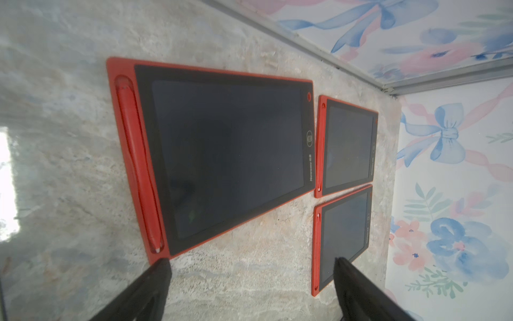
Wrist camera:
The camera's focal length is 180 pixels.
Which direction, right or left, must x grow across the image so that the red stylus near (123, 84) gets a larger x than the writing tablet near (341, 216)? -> left
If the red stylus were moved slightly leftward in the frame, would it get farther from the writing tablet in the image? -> yes
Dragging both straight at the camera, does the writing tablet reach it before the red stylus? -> no
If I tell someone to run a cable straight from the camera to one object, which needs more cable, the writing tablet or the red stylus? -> the writing tablet
